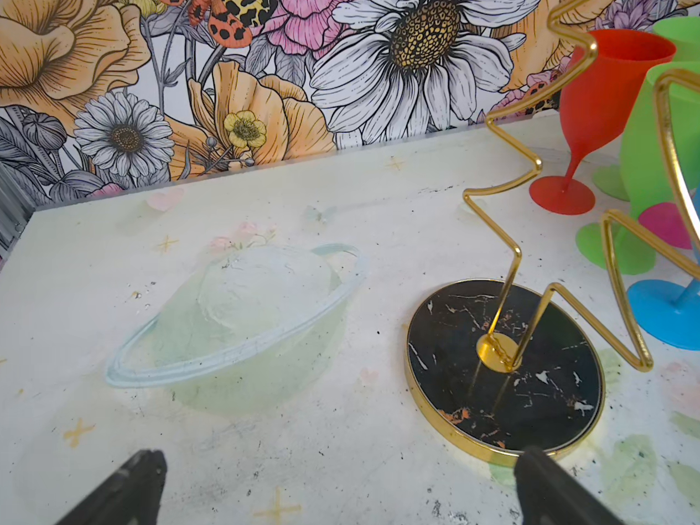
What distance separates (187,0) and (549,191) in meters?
0.498

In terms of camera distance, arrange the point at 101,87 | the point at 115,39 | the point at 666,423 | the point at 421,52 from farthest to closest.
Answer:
1. the point at 421,52
2. the point at 101,87
3. the point at 115,39
4. the point at 666,423

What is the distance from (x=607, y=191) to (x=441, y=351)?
330 mm

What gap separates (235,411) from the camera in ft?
1.026

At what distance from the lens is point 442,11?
1.693ft

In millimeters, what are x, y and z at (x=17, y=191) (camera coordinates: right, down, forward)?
(-489, -97, 533)

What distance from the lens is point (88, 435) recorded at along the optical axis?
0.305 metres

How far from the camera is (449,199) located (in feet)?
1.593

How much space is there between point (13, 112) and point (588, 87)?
2.231 feet

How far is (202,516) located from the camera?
10.36 inches

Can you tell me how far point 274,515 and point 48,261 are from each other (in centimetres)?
40.4

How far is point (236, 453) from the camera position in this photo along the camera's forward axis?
290 millimetres

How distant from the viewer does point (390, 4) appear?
49.6 centimetres

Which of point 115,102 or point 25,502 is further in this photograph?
point 115,102

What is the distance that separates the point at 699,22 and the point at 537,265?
0.284 metres

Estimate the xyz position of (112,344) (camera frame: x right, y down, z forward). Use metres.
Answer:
(-0.236, 0.076, 0.364)

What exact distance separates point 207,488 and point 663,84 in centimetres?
34.3

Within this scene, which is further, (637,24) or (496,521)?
(637,24)

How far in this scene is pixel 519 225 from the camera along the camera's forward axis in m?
0.446

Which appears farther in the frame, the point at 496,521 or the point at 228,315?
the point at 228,315

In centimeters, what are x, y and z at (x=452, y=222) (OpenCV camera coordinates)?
(12.3, -4.6, 45.7)

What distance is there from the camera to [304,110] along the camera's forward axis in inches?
22.14

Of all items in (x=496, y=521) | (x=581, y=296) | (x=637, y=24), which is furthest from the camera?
(x=637, y=24)
